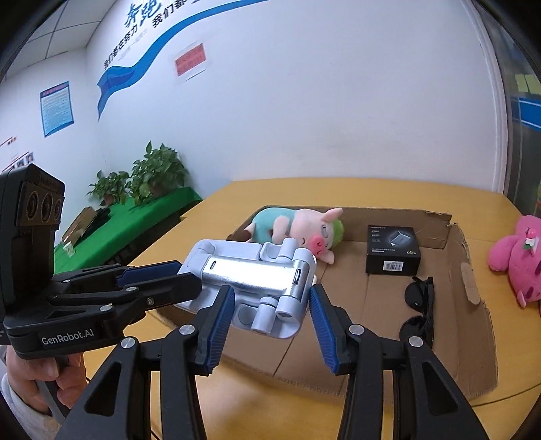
**Question:** How far off is the spot at pixel 236,382 from whoever took this picture (meters)?
**Answer:** 0.232

**Question:** between the spot at pixel 109,206 and the spot at pixel 358,195 which is further from camera
**Answer:** spot at pixel 109,206

**Question:** Not the pixel distance, the real one: how far is the spot at pixel 311,174 from the spot at pixel 109,206 (meters)?
**Answer:** 1.961

**Question:** Estimate depth: the spot at pixel 438,329. I need it in meters.
**Answer:** 0.206

**Question:** How far is the spot at pixel 311,174 from where the picture was taken (meters)?
**Answer:** 0.874

